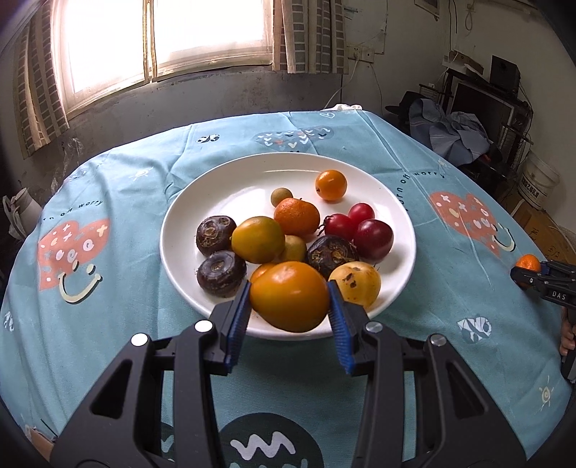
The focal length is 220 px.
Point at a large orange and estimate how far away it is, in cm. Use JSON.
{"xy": [291, 298], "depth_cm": 9.7}
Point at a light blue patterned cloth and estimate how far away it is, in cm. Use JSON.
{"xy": [463, 304], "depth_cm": 15.8}
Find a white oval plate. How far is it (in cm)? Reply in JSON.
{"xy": [237, 189], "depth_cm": 27.6}
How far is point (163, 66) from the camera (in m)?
0.651
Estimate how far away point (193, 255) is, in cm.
19.9
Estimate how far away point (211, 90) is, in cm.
80.4
